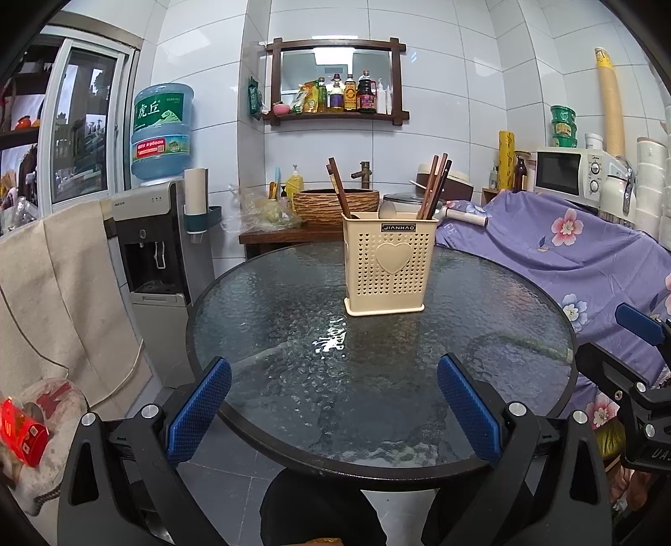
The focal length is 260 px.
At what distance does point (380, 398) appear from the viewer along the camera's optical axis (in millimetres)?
257

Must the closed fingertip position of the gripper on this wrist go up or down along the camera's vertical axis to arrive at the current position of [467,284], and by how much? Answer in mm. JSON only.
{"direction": "up", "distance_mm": 29}

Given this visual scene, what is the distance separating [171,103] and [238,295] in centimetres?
80.0

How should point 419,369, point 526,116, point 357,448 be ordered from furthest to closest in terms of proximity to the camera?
1. point 526,116
2. point 419,369
3. point 357,448

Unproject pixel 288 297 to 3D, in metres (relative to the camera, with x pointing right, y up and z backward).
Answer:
(-0.088, -0.028, -0.481)

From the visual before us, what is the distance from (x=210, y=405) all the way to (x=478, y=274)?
0.648 m

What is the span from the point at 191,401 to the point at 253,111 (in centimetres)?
121.3

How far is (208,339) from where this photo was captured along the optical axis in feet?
1.149

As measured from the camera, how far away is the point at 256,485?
0.677 m

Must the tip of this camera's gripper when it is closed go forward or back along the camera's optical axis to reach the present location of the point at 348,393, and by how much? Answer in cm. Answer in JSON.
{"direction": "forward", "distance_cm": 13.5}

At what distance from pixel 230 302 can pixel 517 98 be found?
1.786 metres

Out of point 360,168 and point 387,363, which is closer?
point 387,363

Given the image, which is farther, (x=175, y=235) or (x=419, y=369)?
(x=175, y=235)

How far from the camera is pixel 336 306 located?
0.445 metres

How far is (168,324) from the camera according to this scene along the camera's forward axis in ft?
2.919

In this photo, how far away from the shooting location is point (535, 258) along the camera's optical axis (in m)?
0.728

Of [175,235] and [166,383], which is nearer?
[175,235]

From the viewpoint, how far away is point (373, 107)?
106.5cm

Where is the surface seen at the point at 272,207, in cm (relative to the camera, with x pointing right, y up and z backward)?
(-26.7, 31.9, -103.8)

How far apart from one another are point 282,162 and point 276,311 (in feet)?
3.696

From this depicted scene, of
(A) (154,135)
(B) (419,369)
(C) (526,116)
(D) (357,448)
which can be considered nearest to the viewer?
(D) (357,448)

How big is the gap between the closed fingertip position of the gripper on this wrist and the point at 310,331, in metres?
0.255

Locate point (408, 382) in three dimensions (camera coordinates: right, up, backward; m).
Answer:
(0.086, -0.117, -0.277)

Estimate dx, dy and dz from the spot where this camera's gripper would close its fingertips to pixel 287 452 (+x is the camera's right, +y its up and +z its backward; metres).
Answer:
(-0.042, -0.115, -0.058)

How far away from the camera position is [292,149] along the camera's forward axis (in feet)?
4.132

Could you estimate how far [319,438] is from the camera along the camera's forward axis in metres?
0.210

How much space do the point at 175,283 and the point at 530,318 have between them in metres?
1.083
